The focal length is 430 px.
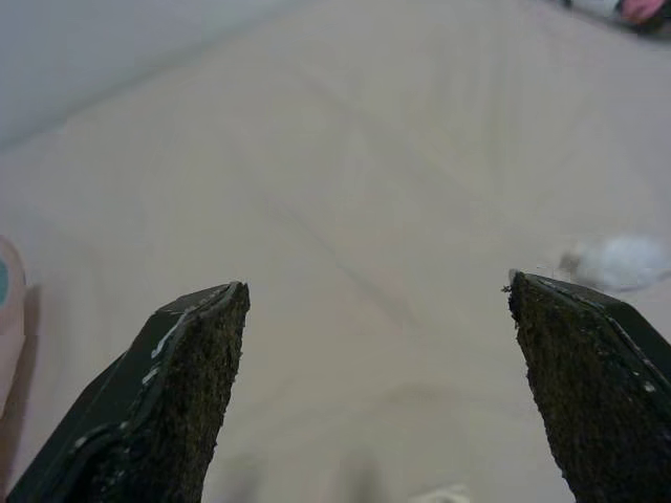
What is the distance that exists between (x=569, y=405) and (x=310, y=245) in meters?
0.376

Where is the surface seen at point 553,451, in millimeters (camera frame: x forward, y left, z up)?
(84, -42, -39)

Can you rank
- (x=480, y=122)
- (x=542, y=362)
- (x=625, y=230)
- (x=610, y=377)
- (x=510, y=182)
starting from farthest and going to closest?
(x=480, y=122), (x=510, y=182), (x=625, y=230), (x=542, y=362), (x=610, y=377)

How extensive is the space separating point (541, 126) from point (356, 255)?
276 mm

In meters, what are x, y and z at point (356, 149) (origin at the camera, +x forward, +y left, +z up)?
(0.534, -0.022, 0.129)

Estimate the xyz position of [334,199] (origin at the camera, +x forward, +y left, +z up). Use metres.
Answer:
(0.484, 0.005, 0.060)

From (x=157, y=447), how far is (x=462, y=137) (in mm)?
511

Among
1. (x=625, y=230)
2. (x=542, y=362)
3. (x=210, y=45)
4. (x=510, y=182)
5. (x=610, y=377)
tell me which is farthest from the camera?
(x=210, y=45)

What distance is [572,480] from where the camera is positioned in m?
0.077

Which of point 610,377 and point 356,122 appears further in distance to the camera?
point 356,122

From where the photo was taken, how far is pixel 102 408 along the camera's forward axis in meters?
0.059

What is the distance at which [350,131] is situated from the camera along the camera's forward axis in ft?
1.842

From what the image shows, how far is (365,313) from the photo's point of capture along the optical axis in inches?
15.14

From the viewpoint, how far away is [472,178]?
1.529ft

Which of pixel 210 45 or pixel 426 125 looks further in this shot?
pixel 210 45

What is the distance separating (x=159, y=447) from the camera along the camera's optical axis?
6.2cm

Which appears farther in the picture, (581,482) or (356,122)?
(356,122)

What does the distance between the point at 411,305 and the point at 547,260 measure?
127 mm

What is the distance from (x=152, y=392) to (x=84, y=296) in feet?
1.510

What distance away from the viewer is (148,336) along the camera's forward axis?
0.071 metres

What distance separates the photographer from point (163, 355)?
6.6 centimetres

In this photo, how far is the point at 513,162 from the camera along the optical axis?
470 mm

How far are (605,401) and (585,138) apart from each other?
1.616 ft
